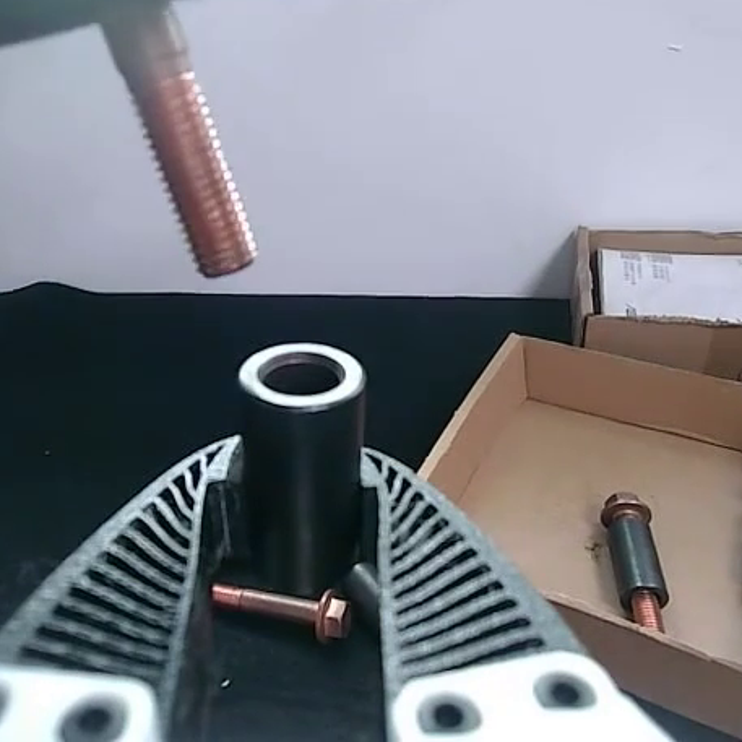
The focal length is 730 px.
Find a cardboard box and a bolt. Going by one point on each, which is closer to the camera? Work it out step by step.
Cardboard box: pixel (560, 426), depth ≈ 38.4 cm
Bolt: pixel (625, 518), depth ≈ 31.0 cm
Depths: 31.0 < 38.4
Answer: bolt
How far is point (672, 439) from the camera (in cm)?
36.7
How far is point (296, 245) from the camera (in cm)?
50.9
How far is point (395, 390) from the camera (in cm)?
42.9
